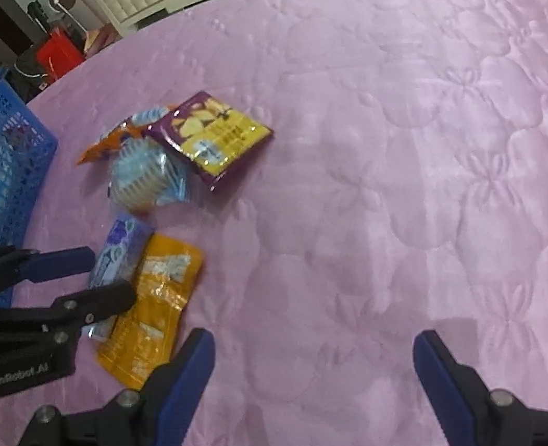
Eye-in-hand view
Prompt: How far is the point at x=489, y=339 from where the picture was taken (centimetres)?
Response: Roughly 12.0 cm

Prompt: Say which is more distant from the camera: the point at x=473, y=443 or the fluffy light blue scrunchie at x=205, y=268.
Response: Not in this picture

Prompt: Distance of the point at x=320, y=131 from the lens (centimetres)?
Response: Roughly 20.0 cm

